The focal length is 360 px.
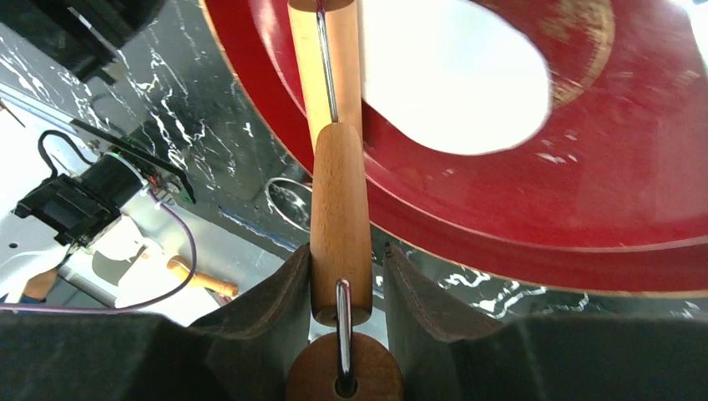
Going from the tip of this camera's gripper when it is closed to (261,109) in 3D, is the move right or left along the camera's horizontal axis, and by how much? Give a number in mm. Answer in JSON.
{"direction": "left", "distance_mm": 51}

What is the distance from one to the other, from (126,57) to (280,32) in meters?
0.185

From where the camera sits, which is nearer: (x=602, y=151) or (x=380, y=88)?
(x=602, y=151)

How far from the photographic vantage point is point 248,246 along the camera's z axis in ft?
1.783

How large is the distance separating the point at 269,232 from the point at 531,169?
1.116ft

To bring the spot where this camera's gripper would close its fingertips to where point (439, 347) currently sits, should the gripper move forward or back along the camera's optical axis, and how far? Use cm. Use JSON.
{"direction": "back", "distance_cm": 9.0}

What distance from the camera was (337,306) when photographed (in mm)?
108

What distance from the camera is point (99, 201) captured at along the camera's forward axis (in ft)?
1.464

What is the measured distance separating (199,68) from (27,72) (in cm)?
33.2

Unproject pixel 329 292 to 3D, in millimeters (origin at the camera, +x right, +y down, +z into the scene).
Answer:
(-8, 29, 119)

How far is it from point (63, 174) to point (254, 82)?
1.211ft

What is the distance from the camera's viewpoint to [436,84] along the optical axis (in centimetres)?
18.3

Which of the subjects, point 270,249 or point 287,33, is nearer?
point 287,33

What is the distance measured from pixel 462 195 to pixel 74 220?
1.397 ft

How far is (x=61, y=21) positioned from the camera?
11.4 centimetres

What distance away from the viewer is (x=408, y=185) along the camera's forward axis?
0.843ft

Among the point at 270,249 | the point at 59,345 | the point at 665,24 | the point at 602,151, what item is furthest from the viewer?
the point at 270,249

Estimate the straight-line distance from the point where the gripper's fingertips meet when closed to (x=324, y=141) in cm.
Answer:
4.6

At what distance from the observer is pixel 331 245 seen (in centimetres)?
12.8

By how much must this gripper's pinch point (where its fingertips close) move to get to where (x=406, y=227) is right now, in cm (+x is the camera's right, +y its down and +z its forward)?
(4.6, 0.0, 11.8)

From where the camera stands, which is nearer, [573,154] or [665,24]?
[665,24]

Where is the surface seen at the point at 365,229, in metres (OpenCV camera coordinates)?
(0.004, 0.009, 0.136)

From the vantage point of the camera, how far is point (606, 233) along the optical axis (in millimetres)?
206

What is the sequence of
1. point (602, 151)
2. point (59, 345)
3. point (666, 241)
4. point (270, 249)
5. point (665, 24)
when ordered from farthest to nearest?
point (270, 249), point (666, 241), point (602, 151), point (665, 24), point (59, 345)

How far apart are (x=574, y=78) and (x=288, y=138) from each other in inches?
6.54

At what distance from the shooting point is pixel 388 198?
0.269m

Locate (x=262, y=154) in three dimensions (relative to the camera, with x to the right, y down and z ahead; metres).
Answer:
(-0.082, -0.045, 0.323)
